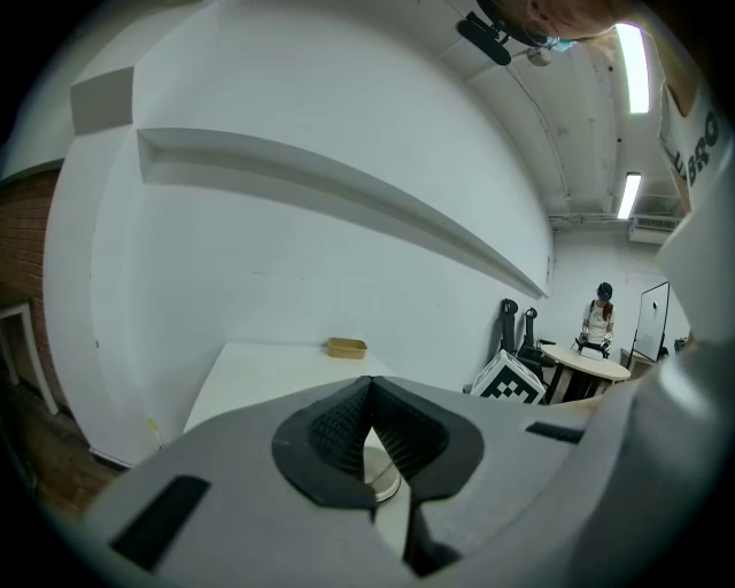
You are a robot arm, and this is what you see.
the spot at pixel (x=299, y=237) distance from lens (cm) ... 66.8
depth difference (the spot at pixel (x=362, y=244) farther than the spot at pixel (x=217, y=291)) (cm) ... 26.3
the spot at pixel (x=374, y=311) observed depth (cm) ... 88.2
